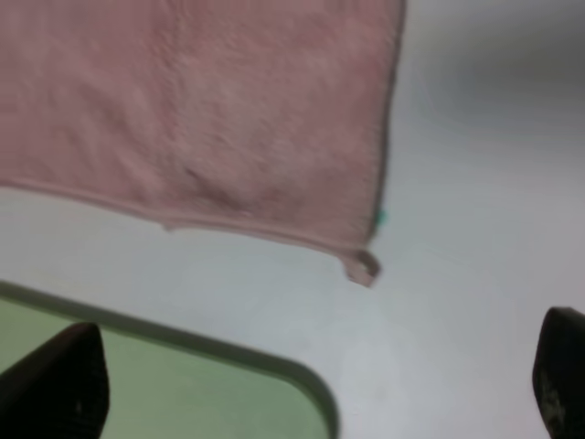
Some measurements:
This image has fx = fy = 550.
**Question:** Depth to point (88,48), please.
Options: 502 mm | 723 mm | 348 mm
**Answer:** 348 mm

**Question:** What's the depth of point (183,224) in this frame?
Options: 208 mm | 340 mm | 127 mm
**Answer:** 340 mm

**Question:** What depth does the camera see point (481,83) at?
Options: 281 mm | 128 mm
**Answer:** 281 mm

